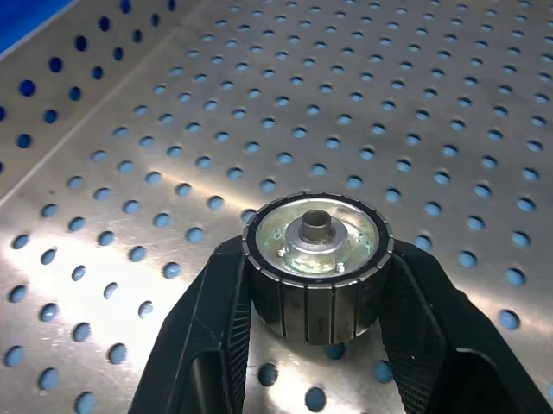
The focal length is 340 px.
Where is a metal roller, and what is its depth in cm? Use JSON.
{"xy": [317, 247], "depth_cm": 8.1}
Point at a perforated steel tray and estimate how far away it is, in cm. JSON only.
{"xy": [158, 118], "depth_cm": 17.3}
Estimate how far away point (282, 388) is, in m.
0.11
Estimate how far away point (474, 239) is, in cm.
12.8
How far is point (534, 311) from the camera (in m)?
0.12
